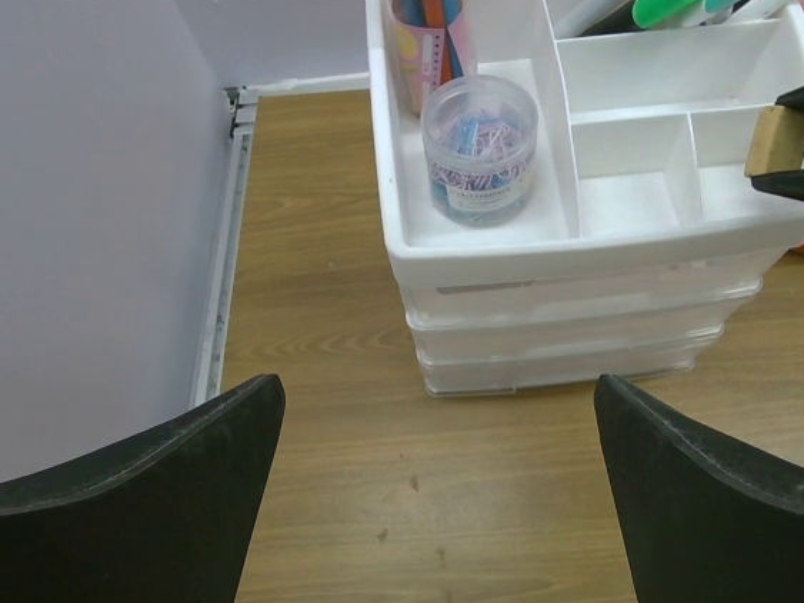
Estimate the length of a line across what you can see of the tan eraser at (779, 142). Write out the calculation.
Physical size ~ 2.8 cm
Endpoints: (771, 171), (790, 108)
Size in the image = sqrt((790 - 771)**2 + (171 - 108)**2) = 66 px
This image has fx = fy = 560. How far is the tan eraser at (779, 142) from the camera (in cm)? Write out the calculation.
Depth = focal length * physical size / size in the image = 560 * 2.8 / 66 = 23.8 cm
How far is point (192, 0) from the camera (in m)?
0.574
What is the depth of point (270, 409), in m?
0.142
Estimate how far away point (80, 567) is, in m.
0.071
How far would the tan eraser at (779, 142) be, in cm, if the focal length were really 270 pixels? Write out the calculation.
Depth = focal length * physical size / size in the image = 270 * 2.8 / 66 = 11.5 cm
